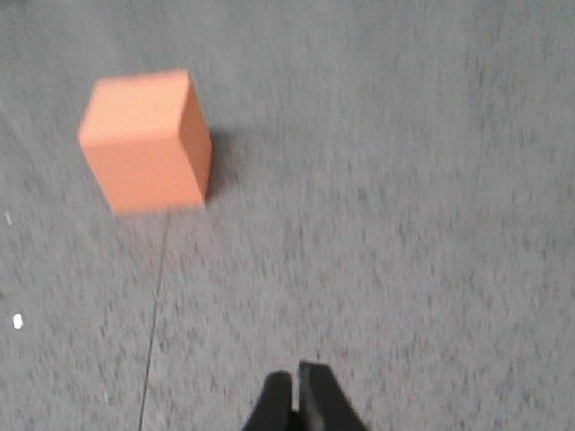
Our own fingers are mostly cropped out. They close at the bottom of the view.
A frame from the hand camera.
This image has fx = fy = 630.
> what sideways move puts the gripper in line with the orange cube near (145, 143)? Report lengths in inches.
Left by 3.4in.
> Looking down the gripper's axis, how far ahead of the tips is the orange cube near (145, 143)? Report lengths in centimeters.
~26.3cm.
